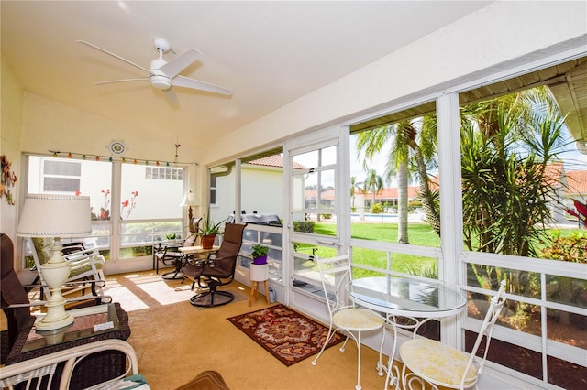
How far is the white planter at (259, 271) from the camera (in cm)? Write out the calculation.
Edges: (259, 264), (259, 281)
Actual size ≈ 24.3 cm
Apparent size = 281 − 264 = 17 px
Focal length ≈ 260 px
Distance from the camera = focal length × actual size / apparent size = 260 × 24.3 / 17 = 371.6 cm
